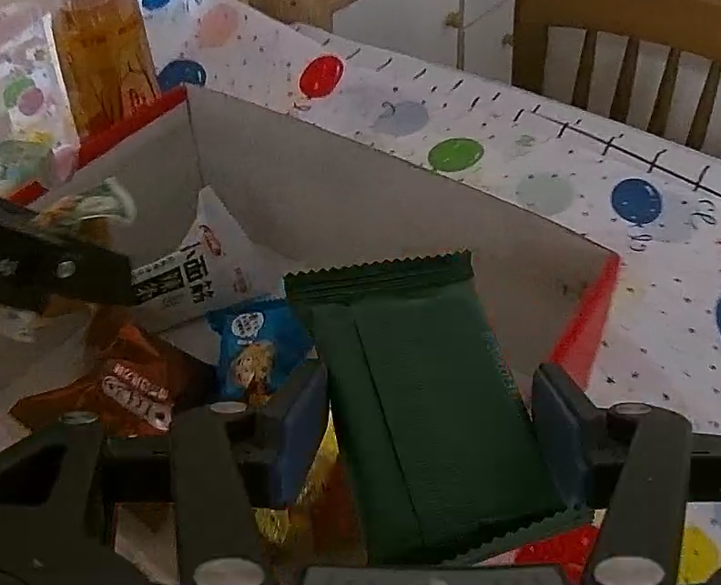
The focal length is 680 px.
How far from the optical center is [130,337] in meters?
0.323

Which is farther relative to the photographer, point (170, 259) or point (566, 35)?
point (566, 35)

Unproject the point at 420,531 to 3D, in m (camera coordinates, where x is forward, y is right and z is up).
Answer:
(0.120, 0.010, -0.044)

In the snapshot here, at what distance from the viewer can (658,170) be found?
470mm

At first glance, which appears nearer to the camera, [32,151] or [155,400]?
[155,400]

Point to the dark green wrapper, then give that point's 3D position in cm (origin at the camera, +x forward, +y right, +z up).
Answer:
(427, 396), at (13.5, 1.3, -2.1)

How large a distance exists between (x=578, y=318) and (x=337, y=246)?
0.171 meters

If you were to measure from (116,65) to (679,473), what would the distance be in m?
0.438

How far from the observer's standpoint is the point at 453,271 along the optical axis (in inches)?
6.08

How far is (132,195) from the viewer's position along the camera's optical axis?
392 mm

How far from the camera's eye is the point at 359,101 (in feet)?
1.820

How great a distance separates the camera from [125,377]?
310 millimetres

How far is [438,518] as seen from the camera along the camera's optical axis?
0.120 m

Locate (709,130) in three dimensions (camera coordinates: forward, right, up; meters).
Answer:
(0.762, 0.439, 0.198)

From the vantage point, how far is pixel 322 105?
559mm

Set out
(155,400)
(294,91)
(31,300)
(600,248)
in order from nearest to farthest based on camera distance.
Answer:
(31,300), (600,248), (155,400), (294,91)

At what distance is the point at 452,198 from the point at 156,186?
0.194 metres

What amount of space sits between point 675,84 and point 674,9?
0.108 m
